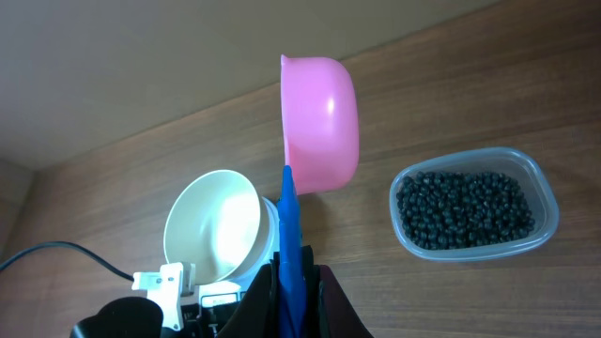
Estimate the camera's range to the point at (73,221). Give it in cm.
74.3 centimetres.

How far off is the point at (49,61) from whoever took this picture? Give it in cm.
56.9 centimetres.

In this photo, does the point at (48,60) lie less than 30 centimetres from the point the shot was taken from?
No.

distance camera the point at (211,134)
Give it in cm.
66.3 centimetres.

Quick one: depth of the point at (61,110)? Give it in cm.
69.4 centimetres.

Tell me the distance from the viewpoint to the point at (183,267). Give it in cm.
37.9 centimetres.

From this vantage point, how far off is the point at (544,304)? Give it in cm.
33.0 centimetres.

